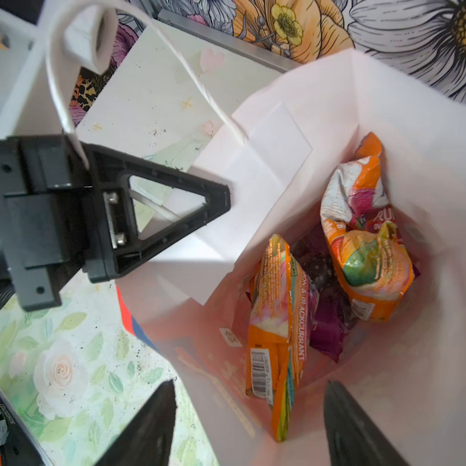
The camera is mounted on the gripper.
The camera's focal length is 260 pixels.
Which lateral direction decreases the gripper's distance from the orange packet at (273, 322)?
Answer: Right
Does pushing the gripper 8 cm ahead make its fingertips undershoot the purple packet at (326, 326)? True or false?
Answer: True
Are the fingertips left or right of the purple packet at (326, 326) from this viewpoint?
Answer: Left
Is a 5 cm forward movement of the gripper going to overshoot the orange packet at (273, 322) with the fingertips? True or false?
Answer: False
